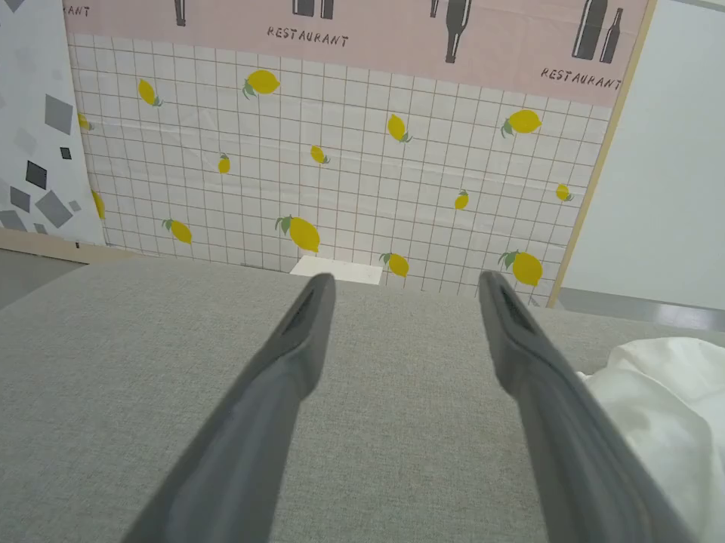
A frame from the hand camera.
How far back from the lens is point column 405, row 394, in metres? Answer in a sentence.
In camera coordinates, point column 405, row 394 has a depth of 0.296 metres.
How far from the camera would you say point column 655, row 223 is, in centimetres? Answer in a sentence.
The estimated depth of point column 655, row 223 from the camera is 99.7 centimetres.
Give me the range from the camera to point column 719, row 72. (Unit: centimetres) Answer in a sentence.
From where the picture was taken, point column 719, row 72 is about 80.9 centimetres away.
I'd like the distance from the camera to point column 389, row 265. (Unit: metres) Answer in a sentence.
Point column 389, row 265 is at a depth of 0.993 metres.
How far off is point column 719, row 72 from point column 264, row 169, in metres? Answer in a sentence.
The real-world distance between point column 264, row 169 and point column 719, row 72 is approximately 1.175 metres.
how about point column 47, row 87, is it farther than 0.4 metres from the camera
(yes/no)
yes
